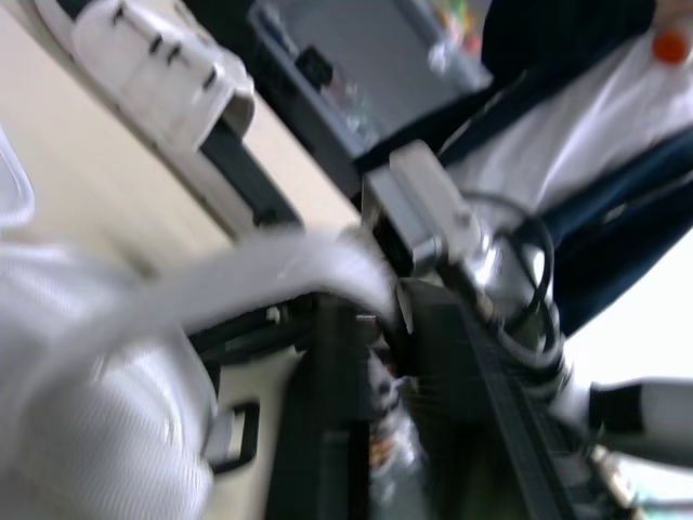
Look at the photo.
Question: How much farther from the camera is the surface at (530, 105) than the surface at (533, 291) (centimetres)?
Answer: approximately 63.1 cm

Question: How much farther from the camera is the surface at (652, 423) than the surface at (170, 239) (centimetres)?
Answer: approximately 4.8 cm

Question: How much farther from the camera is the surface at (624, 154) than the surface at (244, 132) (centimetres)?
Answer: approximately 46.5 cm

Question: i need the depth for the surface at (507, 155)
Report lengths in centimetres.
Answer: approximately 86.1 cm

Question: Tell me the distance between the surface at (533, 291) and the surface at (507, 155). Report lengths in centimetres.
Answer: approximately 69.1 cm

